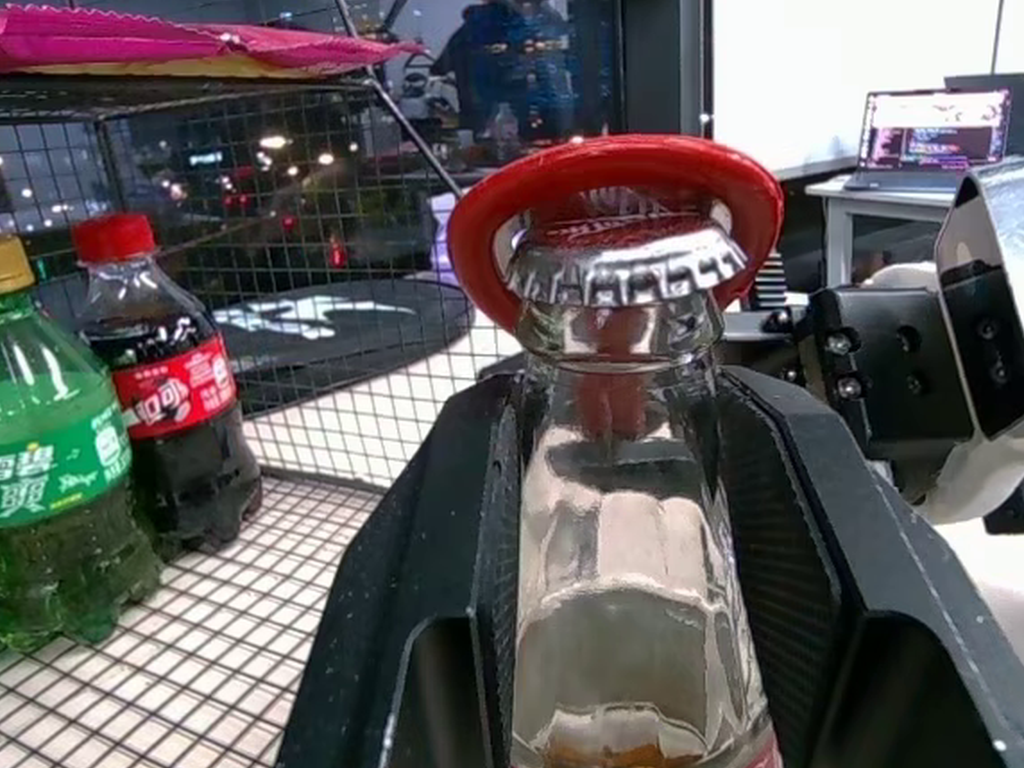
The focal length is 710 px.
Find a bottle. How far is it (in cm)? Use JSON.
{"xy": [158, 342], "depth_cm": 30.6}
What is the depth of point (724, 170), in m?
0.081
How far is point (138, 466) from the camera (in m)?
0.315
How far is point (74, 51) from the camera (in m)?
0.161
